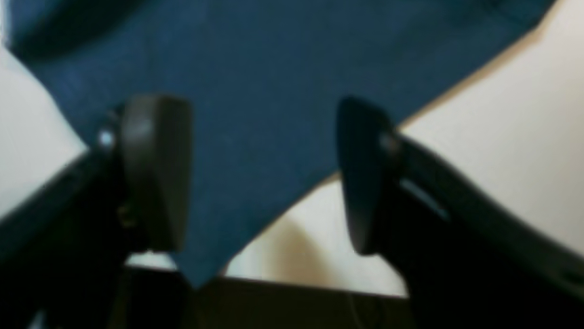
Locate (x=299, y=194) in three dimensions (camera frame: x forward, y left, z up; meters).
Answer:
(0.170, -0.003, -0.013)

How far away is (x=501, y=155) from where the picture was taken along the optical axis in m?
0.185

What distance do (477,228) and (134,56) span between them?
0.150 m

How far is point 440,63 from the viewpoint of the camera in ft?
0.584

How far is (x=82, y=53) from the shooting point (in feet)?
0.512

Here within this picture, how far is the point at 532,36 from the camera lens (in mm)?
186

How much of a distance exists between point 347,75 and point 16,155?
15.3 centimetres

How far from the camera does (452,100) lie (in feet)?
0.595

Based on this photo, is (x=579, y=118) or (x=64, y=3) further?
(x=579, y=118)

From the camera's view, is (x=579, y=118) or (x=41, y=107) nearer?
(x=41, y=107)

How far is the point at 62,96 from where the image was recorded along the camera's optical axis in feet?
0.510

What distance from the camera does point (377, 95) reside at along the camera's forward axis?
175 millimetres

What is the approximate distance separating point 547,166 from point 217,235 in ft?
0.527

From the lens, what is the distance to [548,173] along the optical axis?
0.188m

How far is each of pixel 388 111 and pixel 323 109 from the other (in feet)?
0.101

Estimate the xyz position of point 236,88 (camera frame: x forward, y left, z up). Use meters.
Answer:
(0.166, 0.026, 0.034)

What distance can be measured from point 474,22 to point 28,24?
0.203 meters

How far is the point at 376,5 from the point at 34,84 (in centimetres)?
16.0

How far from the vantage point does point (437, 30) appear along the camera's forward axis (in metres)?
0.178

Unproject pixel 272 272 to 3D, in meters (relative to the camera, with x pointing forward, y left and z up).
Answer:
(0.171, 0.009, -0.049)
